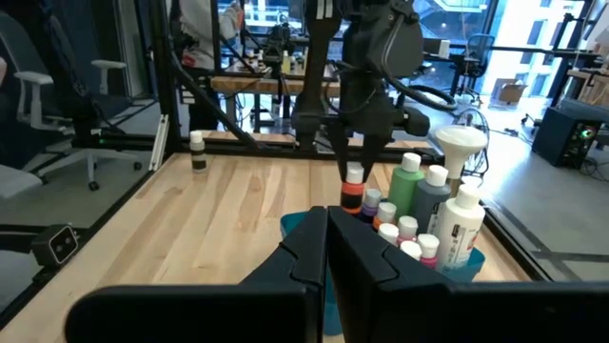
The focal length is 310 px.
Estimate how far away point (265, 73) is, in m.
1.775
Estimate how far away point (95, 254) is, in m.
0.483
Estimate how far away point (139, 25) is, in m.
3.493
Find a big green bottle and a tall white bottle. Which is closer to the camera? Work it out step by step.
Big green bottle: pixel (406, 175), depth ≈ 48.2 cm
Tall white bottle: pixel (461, 215), depth ≈ 39.2 cm
Comparison: 39.2 < 48.2
Closer to the camera: tall white bottle
